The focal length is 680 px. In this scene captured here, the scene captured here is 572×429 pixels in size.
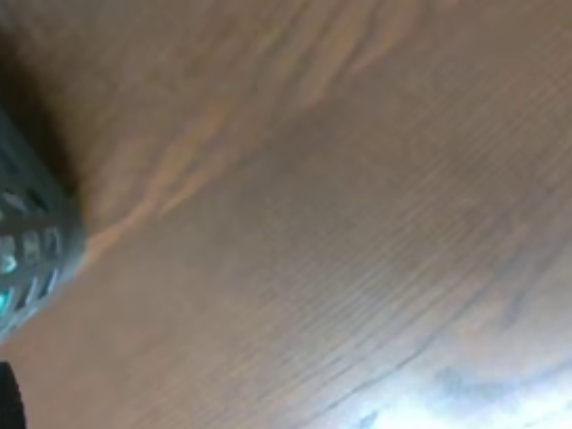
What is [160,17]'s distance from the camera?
1.486 ft

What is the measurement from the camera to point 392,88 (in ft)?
1.348

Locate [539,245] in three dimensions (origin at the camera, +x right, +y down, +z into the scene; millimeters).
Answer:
(152, 19, 394)

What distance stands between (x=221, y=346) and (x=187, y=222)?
84 millimetres

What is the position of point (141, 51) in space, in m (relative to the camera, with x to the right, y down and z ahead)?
(-0.093, -0.108, 0.460)

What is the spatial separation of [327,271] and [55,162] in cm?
20.2

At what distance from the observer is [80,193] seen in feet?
1.588

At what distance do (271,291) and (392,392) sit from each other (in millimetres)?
100

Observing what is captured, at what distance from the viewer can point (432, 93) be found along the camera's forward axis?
1.324 feet

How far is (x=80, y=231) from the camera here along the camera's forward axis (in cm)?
48.0

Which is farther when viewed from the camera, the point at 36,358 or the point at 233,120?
the point at 36,358

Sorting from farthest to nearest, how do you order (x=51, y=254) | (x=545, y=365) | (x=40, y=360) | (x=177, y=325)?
(x=40, y=360) > (x=177, y=325) > (x=51, y=254) > (x=545, y=365)

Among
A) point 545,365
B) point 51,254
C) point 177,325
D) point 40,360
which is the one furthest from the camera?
point 40,360

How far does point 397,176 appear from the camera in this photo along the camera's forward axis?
41.6cm

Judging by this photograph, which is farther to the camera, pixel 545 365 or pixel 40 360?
pixel 40 360

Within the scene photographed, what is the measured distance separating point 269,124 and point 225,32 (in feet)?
0.217

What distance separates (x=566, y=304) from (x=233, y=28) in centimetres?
27.0

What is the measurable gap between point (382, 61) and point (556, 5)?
109 millimetres

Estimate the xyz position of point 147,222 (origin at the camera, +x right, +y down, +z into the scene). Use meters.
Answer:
(-0.089, 0.005, 0.471)

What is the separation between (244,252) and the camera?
453 millimetres

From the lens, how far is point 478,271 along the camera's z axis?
0.407 meters

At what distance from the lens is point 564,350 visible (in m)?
0.396

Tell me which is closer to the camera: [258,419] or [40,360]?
[258,419]
